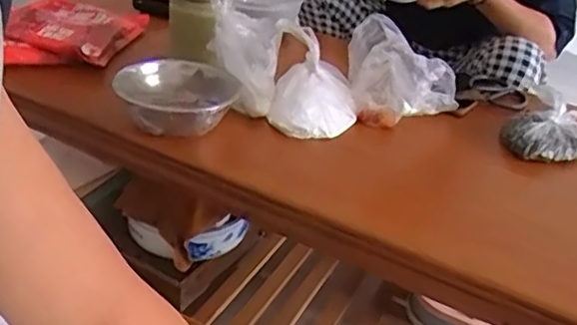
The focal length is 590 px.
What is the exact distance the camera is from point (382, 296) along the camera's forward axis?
1.067 metres

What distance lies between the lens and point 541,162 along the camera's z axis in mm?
828

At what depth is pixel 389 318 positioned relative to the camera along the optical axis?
1.029 meters

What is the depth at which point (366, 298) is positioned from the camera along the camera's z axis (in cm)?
107.2

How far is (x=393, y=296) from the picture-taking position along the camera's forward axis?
1.062 m

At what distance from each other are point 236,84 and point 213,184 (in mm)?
179

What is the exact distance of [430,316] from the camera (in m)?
1.001

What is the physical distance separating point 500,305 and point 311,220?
0.221 metres

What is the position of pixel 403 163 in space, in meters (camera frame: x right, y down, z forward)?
(0.164, 0.002, 0.832)

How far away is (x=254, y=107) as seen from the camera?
32.86 inches

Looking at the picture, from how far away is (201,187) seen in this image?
75.2 centimetres

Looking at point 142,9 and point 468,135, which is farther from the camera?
point 142,9

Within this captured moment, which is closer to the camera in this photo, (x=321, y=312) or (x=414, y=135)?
(x=414, y=135)

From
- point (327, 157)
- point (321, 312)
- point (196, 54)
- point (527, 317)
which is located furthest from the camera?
point (321, 312)

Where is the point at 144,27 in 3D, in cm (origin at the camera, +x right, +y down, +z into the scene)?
(-26.5, -24.8, 107.7)

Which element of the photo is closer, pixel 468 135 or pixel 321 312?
pixel 468 135

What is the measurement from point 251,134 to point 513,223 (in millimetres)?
369

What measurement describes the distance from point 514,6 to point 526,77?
0.148m

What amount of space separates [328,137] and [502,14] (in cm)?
61.6

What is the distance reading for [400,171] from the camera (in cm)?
82.3

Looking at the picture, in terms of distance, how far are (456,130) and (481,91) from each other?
133 millimetres

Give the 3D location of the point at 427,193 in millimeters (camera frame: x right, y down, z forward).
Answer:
(192, 43, 808)

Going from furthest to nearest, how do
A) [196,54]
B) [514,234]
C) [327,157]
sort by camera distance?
[196,54] > [327,157] > [514,234]
